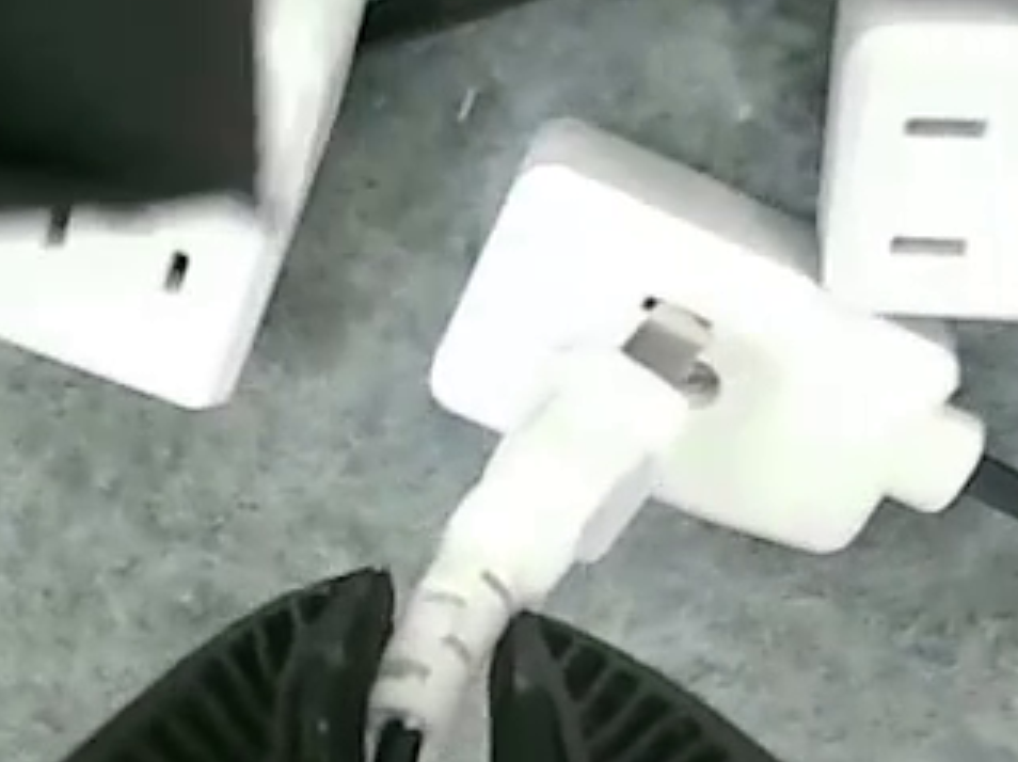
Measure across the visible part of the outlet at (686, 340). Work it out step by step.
Real span ~ 5.5 cm
Edges: (483, 253), (974, 464)
Apparent span = sqrt((974 - 483)**2 + (464 - 253)**2) = 534 px
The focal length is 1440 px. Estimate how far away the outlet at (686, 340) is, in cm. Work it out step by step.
Depth = focal length * real span / apparent span = 1440 * 5.5 / 534 = 14.8 cm
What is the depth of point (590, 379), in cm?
14.3
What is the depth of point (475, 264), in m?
0.16
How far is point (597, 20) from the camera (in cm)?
14.2
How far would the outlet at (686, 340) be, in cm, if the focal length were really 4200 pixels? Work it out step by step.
Depth = focal length * real span / apparent span = 4200 * 5.5 / 534 = 43.3 cm
